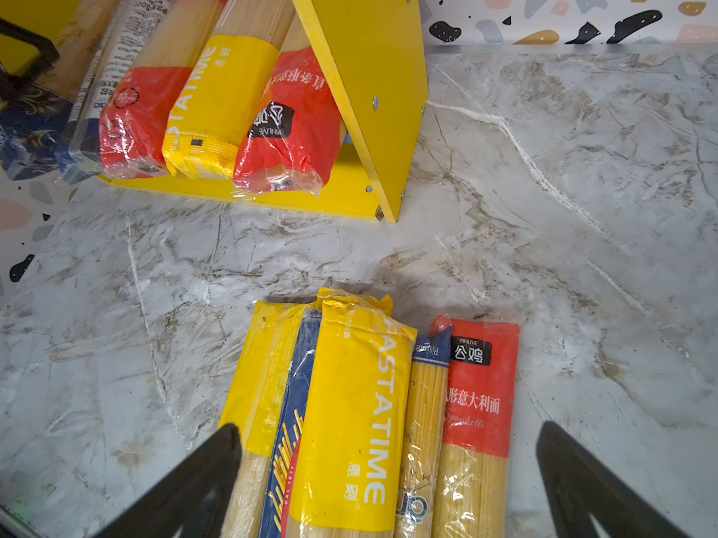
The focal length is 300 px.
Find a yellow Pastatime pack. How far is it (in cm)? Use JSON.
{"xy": [347, 477], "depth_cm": 22.1}
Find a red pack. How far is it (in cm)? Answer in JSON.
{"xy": [290, 148], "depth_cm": 20.9}
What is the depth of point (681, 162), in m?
0.32
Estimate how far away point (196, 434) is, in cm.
34.2
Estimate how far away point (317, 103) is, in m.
0.21
